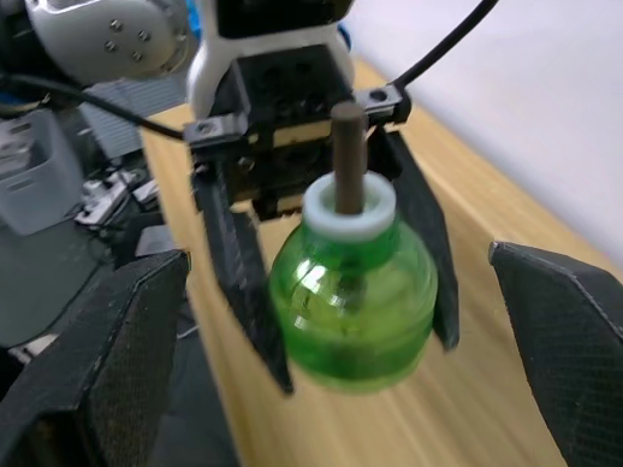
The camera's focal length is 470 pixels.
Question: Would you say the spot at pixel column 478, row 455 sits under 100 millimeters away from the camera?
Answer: No.

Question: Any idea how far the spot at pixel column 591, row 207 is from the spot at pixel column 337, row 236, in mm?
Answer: 341 millimeters.

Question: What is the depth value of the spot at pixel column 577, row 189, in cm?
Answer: 37.6 centimeters.

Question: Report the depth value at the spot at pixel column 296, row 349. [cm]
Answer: 12.4 centimeters.

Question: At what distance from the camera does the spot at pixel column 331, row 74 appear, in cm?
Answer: 15.6 centimeters.

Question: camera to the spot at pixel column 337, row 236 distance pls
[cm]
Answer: 10.4 centimeters.

